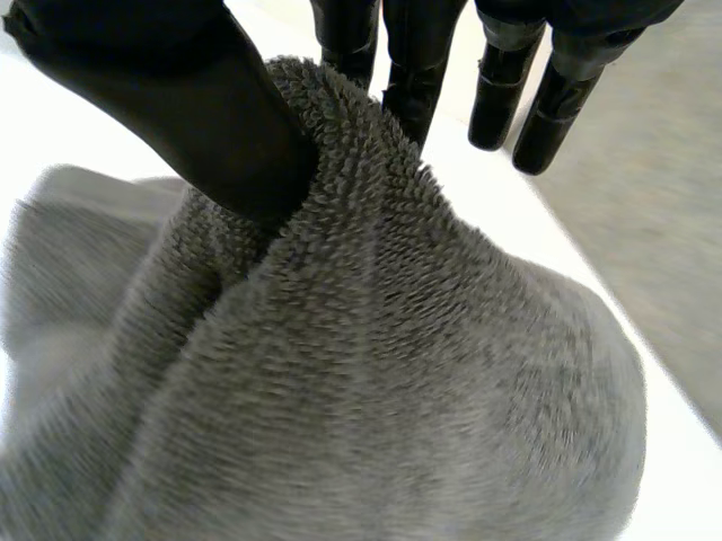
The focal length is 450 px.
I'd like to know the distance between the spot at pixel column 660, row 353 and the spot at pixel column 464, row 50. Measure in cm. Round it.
That's roughly 56 cm.
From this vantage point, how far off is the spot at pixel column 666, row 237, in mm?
Roughly 637 mm.
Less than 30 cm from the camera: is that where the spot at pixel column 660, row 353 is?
no
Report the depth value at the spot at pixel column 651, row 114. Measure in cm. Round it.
69 cm, roughly.
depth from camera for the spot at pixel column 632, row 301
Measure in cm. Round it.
I'd say 66 cm.
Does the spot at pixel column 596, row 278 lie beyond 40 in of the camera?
no
